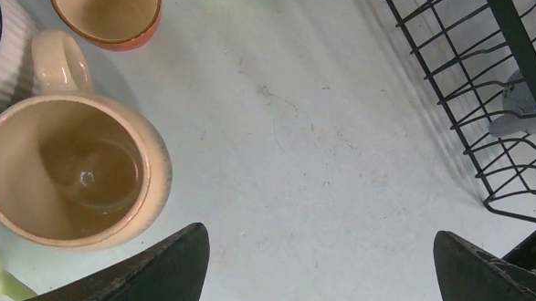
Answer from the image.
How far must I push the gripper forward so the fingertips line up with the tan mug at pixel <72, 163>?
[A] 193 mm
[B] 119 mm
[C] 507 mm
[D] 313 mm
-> [B] 119 mm
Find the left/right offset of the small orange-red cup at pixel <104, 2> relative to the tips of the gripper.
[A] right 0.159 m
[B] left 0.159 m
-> [B] left 0.159 m
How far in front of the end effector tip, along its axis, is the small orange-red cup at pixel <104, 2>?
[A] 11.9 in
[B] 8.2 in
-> [B] 8.2 in
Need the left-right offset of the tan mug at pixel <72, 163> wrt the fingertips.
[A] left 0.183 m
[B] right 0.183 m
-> [A] left 0.183 m
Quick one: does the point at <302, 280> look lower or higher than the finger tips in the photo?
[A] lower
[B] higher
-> [A] lower
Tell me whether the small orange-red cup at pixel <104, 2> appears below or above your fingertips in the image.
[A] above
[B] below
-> [A] above
